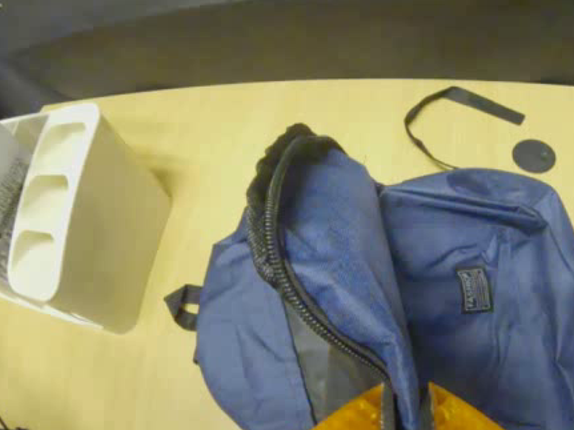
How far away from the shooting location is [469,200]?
15.06 inches

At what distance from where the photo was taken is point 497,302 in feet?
1.143

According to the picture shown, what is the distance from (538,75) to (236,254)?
0.486 m

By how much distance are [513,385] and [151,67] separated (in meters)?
0.739

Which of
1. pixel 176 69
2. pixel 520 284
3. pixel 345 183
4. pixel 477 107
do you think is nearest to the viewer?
pixel 345 183

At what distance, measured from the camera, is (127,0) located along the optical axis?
1.830ft

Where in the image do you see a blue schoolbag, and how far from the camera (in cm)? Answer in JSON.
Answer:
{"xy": [481, 302], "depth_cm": 35.0}

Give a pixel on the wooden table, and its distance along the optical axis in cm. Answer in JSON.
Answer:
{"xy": [147, 409], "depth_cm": 45.1}

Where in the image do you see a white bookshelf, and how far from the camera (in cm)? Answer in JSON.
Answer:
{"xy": [88, 218], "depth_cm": 43.8}

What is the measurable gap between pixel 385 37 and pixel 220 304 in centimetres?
42.4

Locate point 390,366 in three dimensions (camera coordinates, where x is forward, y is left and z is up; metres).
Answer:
(0.135, -0.033, -0.059)

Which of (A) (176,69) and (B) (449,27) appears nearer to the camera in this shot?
(B) (449,27)

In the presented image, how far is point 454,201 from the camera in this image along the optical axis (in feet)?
1.266

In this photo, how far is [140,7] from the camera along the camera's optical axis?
1.851 ft

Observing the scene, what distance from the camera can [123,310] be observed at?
1.619 ft

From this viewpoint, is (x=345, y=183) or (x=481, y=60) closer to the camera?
(x=345, y=183)

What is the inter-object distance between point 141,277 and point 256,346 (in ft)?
0.652

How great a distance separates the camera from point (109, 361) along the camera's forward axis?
1.634ft

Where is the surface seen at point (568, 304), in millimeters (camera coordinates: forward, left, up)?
(314, -243, -94)

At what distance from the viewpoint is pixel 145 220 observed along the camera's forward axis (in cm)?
54.2
